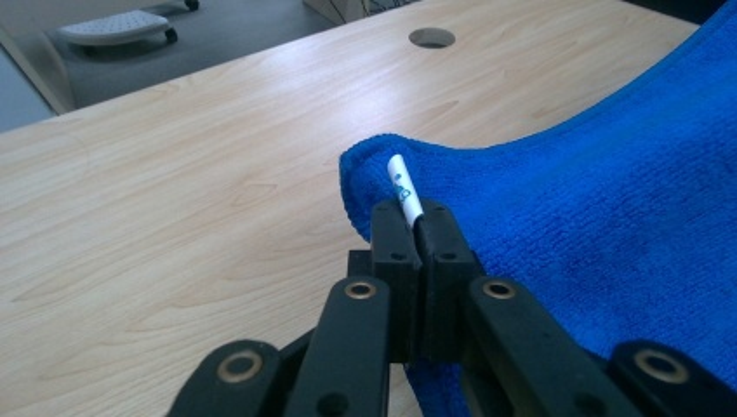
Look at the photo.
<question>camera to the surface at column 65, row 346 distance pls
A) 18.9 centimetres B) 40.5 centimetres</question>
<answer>A) 18.9 centimetres</answer>
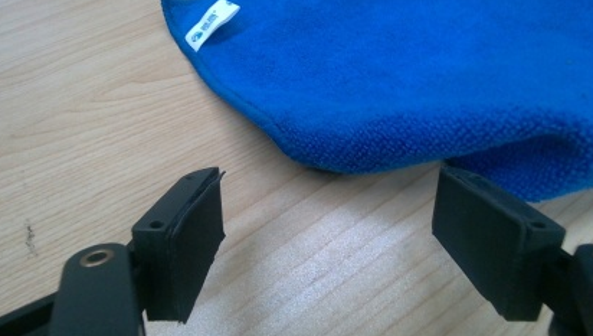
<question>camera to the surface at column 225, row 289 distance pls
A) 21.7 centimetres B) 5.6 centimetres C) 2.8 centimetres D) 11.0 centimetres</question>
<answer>D) 11.0 centimetres</answer>
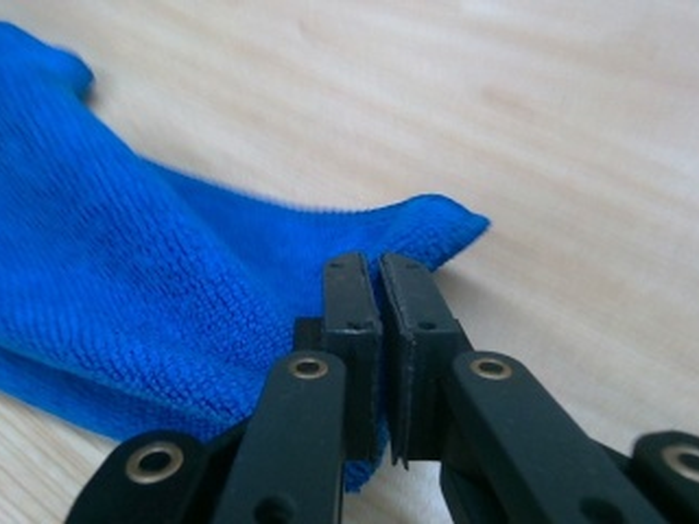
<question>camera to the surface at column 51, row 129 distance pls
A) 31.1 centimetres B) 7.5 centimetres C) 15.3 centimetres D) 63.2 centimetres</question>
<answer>C) 15.3 centimetres</answer>
